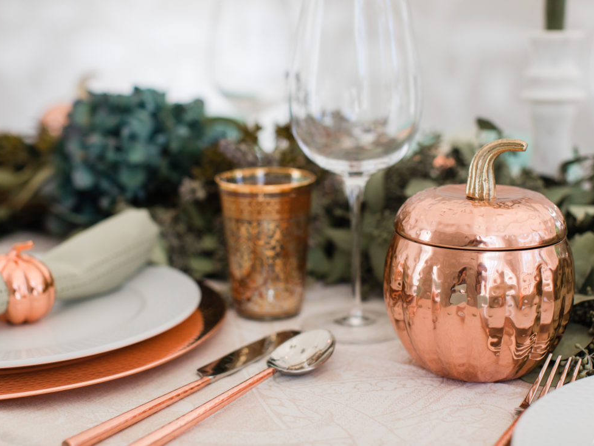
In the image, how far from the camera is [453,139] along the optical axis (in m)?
0.71

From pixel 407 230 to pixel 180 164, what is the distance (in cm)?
42

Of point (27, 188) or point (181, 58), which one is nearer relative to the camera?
point (27, 188)

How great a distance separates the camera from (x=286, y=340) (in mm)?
486

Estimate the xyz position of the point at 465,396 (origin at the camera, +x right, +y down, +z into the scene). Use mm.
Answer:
(121, 125, 408)

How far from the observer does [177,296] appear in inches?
21.4

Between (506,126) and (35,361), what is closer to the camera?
(35,361)

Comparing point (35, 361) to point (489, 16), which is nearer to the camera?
point (35, 361)

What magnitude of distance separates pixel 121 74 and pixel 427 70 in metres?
1.15

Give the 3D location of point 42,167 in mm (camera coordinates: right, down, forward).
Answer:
(-387, -84, 877)

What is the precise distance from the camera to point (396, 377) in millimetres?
442

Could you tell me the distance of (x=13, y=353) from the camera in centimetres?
44

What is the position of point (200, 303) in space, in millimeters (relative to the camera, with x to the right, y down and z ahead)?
(-93, 78, 556)

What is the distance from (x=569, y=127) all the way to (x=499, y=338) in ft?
1.38

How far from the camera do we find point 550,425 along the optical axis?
12.3 inches

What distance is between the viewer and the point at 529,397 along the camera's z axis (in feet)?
1.28

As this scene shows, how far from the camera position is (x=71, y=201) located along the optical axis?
768 millimetres

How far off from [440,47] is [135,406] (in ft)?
4.38

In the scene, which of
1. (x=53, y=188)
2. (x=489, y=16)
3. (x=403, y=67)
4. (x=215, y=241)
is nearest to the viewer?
(x=403, y=67)

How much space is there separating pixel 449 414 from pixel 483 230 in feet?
0.42

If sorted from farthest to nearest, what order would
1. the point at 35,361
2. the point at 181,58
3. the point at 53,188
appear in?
the point at 181,58
the point at 53,188
the point at 35,361

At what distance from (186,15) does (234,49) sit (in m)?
1.22

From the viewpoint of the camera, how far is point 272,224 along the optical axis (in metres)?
0.55
